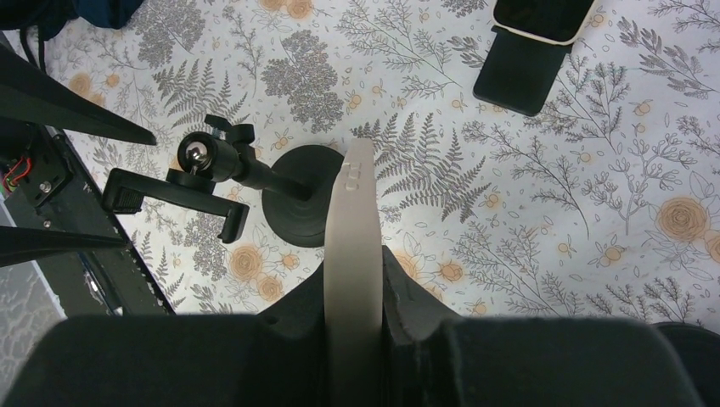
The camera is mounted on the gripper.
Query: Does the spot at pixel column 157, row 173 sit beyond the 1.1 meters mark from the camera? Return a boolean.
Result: false
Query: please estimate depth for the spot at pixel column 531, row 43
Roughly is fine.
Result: 0.37 meters
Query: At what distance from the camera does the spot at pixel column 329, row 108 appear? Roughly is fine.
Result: 0.42 meters
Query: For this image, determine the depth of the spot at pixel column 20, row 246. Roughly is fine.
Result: 0.16 meters
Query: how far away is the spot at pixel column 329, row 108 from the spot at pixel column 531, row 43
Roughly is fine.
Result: 0.22 meters
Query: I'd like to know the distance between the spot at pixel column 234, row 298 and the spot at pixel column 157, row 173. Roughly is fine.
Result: 0.19 meters
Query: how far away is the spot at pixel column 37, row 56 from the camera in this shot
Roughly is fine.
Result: 0.53 meters
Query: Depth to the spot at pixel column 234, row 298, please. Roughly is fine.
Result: 0.42 meters
